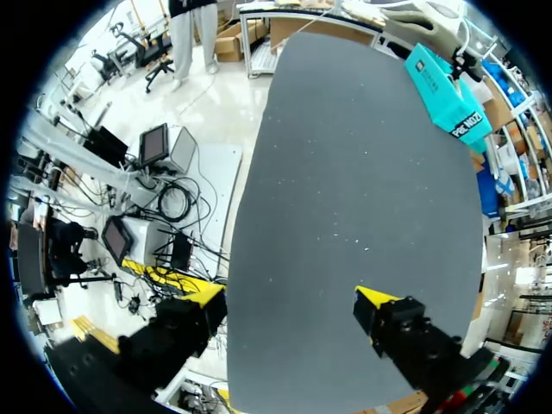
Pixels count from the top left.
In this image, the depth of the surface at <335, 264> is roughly 281mm.
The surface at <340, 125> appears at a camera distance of 324mm.
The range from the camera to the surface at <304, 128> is 318mm.
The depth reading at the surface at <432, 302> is 280mm.
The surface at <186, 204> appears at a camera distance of 913mm.
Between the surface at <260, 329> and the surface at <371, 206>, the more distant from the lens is the surface at <371, 206>.
